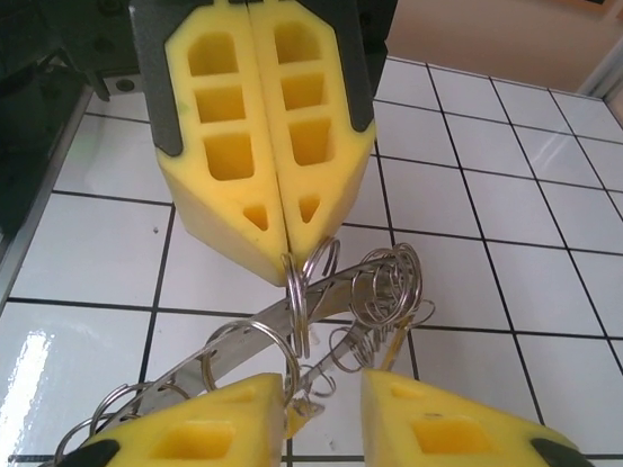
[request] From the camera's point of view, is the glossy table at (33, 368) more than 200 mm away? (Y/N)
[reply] Y
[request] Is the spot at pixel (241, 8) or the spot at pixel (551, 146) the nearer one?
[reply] The spot at pixel (241, 8), by the look of it.
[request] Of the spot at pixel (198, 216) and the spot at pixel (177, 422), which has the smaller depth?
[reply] The spot at pixel (177, 422) sits closer.
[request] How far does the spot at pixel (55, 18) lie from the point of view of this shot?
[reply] I'd estimate 115 mm.
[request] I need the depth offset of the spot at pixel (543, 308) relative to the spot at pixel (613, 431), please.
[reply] By about 59 mm.
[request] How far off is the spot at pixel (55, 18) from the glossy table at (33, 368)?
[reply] Close to 248 mm.
